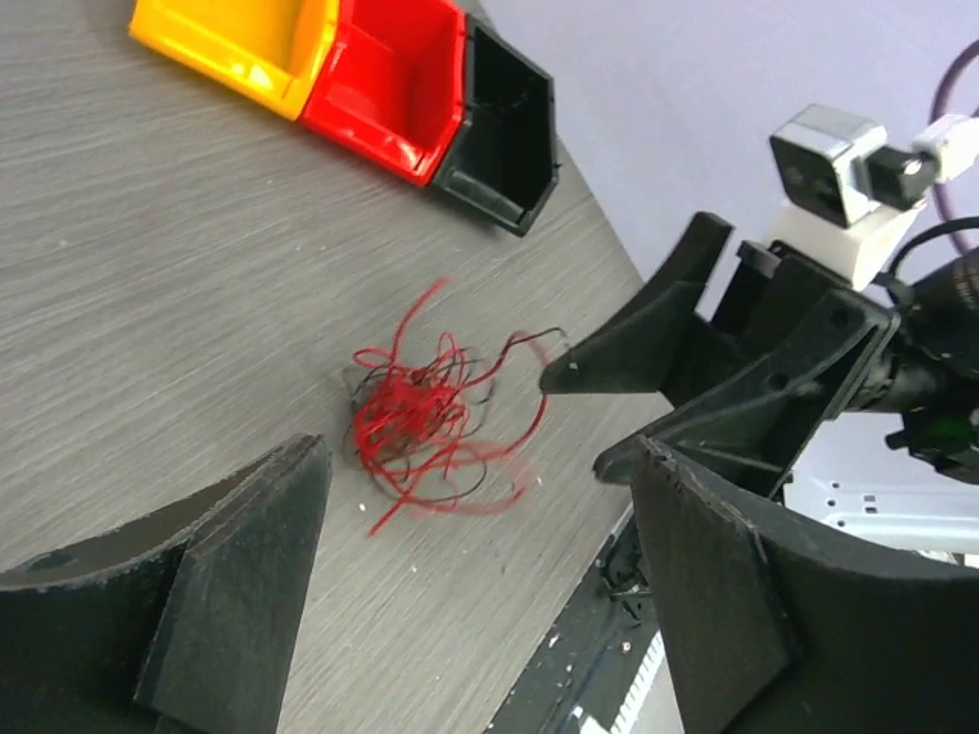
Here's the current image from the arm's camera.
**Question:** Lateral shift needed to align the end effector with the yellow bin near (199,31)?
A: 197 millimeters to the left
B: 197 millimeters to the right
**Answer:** A

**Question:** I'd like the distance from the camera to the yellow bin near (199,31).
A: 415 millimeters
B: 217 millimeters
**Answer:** A

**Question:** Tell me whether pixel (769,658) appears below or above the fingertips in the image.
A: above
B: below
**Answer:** B

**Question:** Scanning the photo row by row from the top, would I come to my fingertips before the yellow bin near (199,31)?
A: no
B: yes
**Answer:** A

